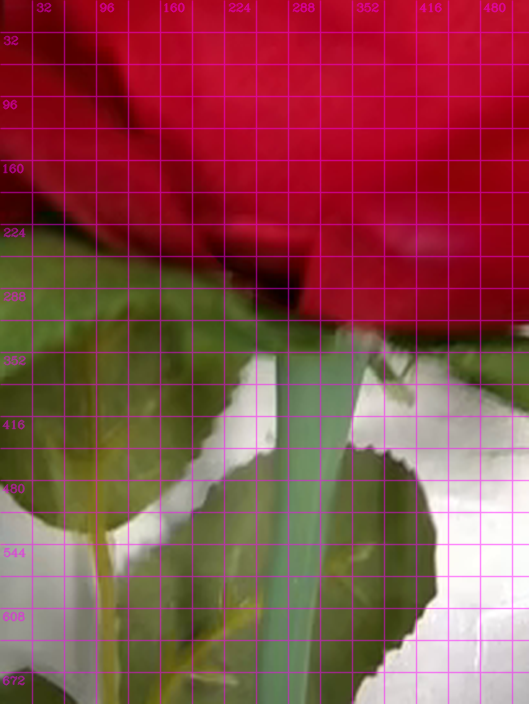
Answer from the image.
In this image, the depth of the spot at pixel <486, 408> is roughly 13 cm.
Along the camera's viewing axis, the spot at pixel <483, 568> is 13 cm out.
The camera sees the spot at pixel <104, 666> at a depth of 13 cm.
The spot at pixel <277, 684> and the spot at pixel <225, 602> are 1 cm apart.
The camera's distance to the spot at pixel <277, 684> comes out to 13 cm.
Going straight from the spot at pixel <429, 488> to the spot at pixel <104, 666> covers 5 cm.
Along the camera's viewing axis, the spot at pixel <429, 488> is 13 cm out.
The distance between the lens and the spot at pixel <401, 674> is 13 cm.
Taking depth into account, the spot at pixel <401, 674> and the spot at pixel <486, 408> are 4 cm apart.
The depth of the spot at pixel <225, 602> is 13 cm.
